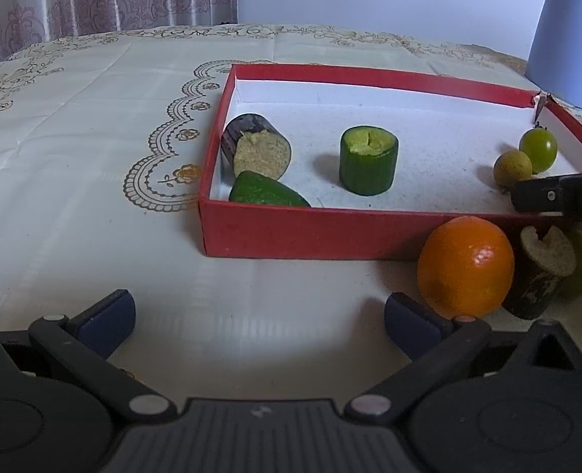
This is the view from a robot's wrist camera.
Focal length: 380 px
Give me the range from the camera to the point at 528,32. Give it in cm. about 86.4 centimeters
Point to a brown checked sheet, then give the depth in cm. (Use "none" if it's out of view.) none
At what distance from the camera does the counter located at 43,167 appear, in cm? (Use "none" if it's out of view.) about 22.3 centimeters
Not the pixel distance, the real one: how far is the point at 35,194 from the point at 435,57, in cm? about 53.2 centimeters
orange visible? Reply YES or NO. YES
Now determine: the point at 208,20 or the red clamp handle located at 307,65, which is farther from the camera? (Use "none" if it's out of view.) none
